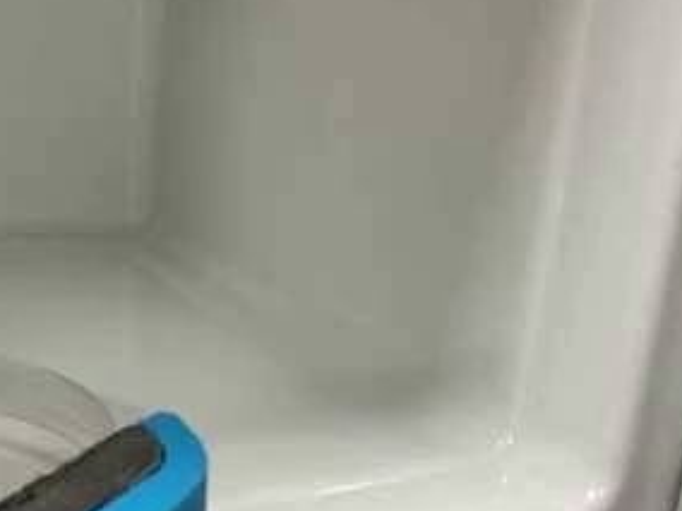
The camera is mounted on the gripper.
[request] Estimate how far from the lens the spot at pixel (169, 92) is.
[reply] 40.4 centimetres
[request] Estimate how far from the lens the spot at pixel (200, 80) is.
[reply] 38.4 centimetres
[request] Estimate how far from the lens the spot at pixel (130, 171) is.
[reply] 41.8 centimetres
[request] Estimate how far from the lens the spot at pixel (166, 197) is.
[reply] 41.1 centimetres
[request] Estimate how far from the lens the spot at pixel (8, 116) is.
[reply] 39.5 centimetres
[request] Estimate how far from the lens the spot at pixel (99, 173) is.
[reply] 41.4 centimetres
